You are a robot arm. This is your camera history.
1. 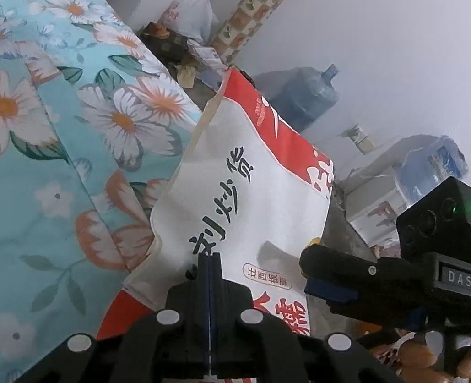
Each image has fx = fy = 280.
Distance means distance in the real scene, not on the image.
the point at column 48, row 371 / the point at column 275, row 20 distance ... 165.2 cm.
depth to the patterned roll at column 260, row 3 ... 117.1 cm.
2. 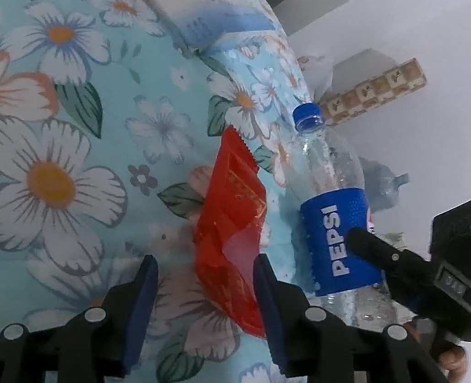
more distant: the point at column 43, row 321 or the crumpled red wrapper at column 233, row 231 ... The crumpled red wrapper at column 233, row 231.
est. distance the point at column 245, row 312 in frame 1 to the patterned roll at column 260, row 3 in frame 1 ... 146.4 cm.
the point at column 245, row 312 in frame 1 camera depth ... 8.1 cm.
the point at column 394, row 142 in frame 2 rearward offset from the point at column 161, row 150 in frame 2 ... 133.5 cm.
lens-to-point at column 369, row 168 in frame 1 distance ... 159.2 cm.
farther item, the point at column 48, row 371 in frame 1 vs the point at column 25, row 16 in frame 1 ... The point at column 25, row 16 in frame 1.
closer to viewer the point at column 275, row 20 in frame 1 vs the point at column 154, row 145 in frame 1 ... The point at column 154, row 145 in frame 1.
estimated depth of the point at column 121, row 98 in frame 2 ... 14.2 cm.
